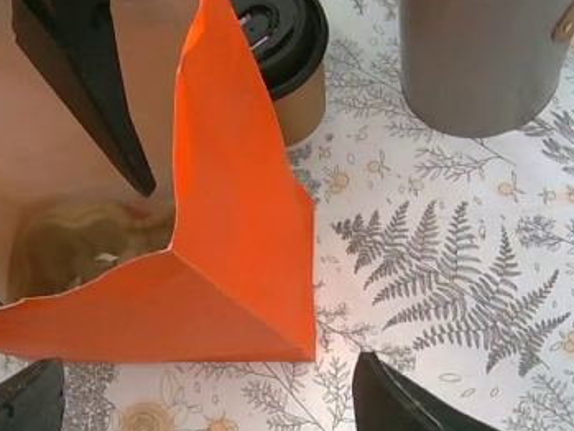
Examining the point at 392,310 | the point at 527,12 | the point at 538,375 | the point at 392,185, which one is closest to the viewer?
the point at 527,12

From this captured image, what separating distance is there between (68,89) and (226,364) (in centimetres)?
25.8

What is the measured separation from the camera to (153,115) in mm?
368

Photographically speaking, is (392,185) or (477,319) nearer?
(477,319)

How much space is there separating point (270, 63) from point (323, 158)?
10.6 cm

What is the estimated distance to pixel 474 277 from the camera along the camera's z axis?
1.395ft

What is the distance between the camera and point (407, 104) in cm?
48.9

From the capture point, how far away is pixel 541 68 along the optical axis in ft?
1.370

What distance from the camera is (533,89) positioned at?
0.434 meters

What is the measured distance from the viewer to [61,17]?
0.175m

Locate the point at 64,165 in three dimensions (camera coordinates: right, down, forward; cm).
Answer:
(-14.5, -3.3, 41.6)

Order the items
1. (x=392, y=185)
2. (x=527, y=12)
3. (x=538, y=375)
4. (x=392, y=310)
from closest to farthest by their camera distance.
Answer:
(x=527, y=12)
(x=538, y=375)
(x=392, y=310)
(x=392, y=185)

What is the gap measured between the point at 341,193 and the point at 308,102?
70 mm

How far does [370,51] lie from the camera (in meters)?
0.515

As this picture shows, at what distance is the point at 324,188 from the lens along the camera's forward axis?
0.474m

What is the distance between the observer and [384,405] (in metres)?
0.125

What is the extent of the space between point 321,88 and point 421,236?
0.391 ft

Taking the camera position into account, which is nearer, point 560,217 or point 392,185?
point 560,217

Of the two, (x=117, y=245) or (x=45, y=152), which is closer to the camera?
(x=45, y=152)

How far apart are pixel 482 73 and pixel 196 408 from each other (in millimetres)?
276

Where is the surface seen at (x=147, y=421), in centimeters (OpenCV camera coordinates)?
(-9.5, 14.1, 42.3)

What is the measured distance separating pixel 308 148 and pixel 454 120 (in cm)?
10.3

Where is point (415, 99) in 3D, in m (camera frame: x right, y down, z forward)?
(0.088, -0.079, 0.472)
